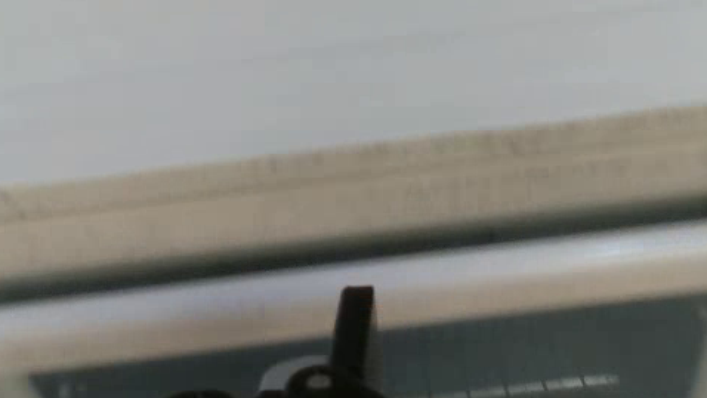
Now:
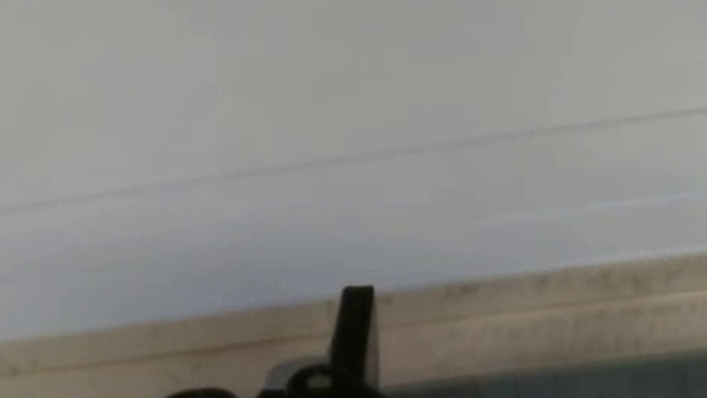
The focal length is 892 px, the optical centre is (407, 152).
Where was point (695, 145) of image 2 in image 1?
[567, 42]
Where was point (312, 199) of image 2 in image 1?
[259, 84]
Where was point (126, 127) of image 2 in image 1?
[106, 31]
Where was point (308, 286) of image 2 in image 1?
[252, 145]
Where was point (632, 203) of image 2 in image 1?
[512, 84]
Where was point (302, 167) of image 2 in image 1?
[251, 61]
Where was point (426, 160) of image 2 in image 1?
[353, 55]
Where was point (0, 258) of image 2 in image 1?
[3, 127]
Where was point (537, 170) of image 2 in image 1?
[441, 62]
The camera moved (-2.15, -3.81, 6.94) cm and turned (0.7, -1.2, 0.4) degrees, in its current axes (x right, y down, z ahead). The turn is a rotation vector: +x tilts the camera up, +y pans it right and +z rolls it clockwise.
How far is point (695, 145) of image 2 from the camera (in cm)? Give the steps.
Same point in image 1: (567, 42)
Lens distortion: small
Corrected for the turn = (567, 42) rotated by (-0.7, 1.2, -0.4) degrees = (585, 51)
Disparity in x = 585 - 695 = -110 px
Pixels from centre = 585 - 407 = 178 px
Depth = (focal length * move right - pixels from centre * move ahead) / disparity = (892 * (-2.15) - 178 * 6.94) / (-110) = (-1917.8 - 1235.32) / (-110) = -3153.12 / (-110) = 28.7 cm
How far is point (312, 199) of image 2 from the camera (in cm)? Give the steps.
Same point in image 1: (259, 84)
Lens distortion: small
Corrected for the turn = (259, 84) rotated by (-0.7, 1.2, -0.4) degrees = (278, 96)
Disparity in y = 96 - 199 = -103 px
Pixels from centre = 96 - 152 = -56 px
Depth = (focal length * move down - pixels from centre * move ahead) / disparity = (892 * (-3.81) - (-56) * 6.94) / (-103) = (-3398.52 - (-388.64)) / (-103) = -3009.88 / (-103) = 29.2 cm
